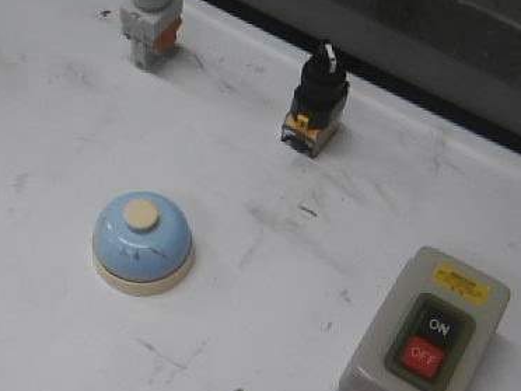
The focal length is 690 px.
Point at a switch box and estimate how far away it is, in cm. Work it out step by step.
Location: (409, 370)
Edge pixels: (371, 325), (471, 378)
Size in the image = sqrt((471 - 371)**2 + (378 - 325)**2) = 113 px
Real size ~ 5.5 cm
Distance = focal length * real size / size in the image = 690 * 5.5 / 113 = 33.6 cm
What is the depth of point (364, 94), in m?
0.514
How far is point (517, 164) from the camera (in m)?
0.489
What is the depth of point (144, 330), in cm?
40.6
